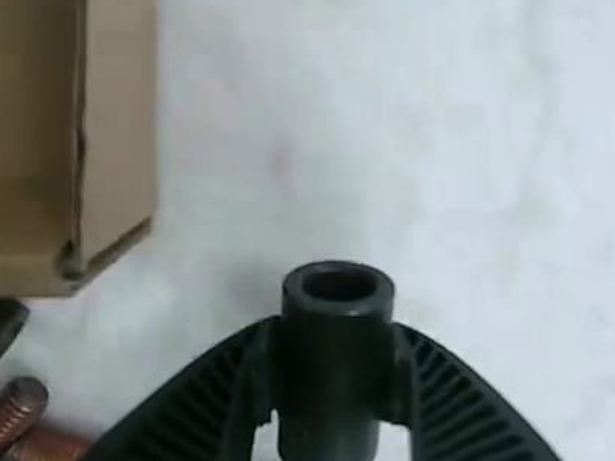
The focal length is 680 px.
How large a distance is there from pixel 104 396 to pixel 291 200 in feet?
0.193

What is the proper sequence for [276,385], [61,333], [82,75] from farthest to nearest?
[61,333]
[276,385]
[82,75]

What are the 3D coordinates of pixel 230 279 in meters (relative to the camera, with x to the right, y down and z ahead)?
(-0.016, 0.010, 0.140)

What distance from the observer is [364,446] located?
0.409 ft

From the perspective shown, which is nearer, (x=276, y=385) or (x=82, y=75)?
(x=82, y=75)

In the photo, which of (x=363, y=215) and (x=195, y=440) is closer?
(x=195, y=440)

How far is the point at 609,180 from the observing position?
0.131 metres

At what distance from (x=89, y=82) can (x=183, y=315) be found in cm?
6.2

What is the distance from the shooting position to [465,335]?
14.1 centimetres

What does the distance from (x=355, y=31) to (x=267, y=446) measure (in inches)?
3.48

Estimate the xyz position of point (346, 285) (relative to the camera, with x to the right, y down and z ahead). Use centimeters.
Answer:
(0.7, 1.0, 12.5)

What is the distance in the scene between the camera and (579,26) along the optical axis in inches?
4.91

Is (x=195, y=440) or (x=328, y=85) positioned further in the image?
(x=328, y=85)

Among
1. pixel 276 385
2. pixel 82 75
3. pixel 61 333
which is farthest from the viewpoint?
pixel 61 333

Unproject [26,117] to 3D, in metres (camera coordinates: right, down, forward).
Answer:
(-0.052, -0.021, 0.133)

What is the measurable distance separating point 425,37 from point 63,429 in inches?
4.35

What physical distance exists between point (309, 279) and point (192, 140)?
0.036 meters

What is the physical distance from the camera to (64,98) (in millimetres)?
132

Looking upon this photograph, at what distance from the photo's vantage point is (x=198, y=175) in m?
0.135

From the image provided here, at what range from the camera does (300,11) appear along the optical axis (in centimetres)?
12.6

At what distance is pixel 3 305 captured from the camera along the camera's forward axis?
13.5 cm

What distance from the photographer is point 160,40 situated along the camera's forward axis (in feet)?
0.421
